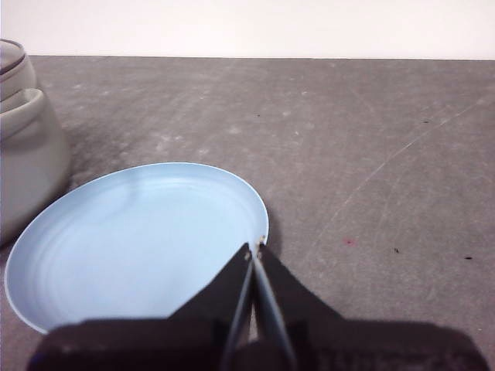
- If the photo were rotated 360 degrees, which side would the lid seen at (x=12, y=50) end up on, left or right?
- left
- Suppose the image is cut in two down the middle and only the left piece is saved. Is the lid in the saved piece?
- yes
- Which side of centre, left or right, is the only one the part of the blue plate seen at (x=128, y=246) is present in?
- left
